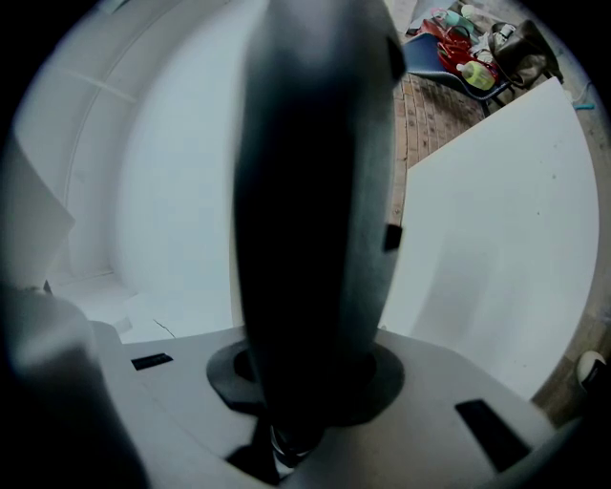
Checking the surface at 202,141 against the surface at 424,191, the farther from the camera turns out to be the surface at 202,141.
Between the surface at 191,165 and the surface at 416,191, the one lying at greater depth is the surface at 191,165.
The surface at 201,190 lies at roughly twenty-five inches from the camera.
